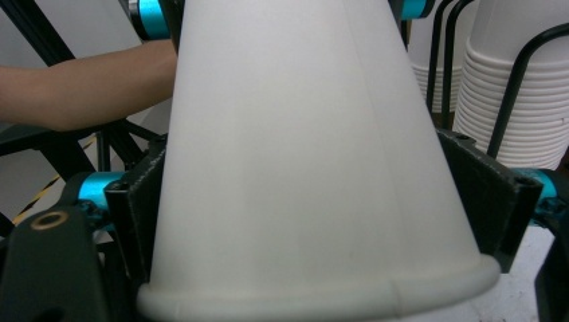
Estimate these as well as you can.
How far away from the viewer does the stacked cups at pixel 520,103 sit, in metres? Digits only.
0.18
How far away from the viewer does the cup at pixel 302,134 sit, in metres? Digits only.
0.07
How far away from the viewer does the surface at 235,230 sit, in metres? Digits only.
0.06
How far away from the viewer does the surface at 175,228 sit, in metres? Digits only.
0.06
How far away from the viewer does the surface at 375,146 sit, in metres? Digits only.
0.07
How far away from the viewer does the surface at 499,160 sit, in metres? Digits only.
0.21
